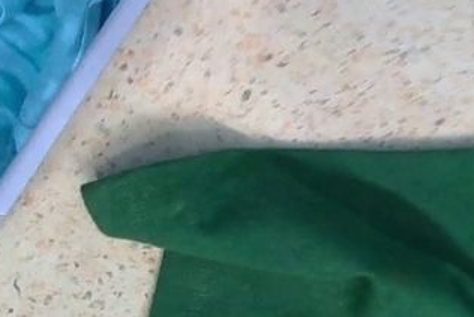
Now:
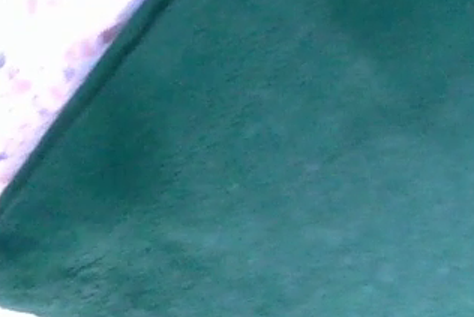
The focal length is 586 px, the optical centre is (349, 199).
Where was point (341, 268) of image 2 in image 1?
out of view
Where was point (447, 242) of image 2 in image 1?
out of view
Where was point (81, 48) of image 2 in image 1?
out of view
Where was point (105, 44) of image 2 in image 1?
out of view
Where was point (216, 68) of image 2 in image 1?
out of view
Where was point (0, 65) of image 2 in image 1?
out of view
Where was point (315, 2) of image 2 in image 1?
out of view
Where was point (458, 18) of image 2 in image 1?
out of view
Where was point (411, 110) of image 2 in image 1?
out of view
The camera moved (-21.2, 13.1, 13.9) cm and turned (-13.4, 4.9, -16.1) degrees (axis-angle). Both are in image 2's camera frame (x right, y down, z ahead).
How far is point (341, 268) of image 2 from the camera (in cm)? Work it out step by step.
Same point in image 1: out of view, so can't triangulate
Estimated depth: about 14.0 cm
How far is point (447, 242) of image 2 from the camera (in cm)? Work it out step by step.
Same point in image 1: out of view, so can't triangulate
Estimated depth: about 14.8 cm
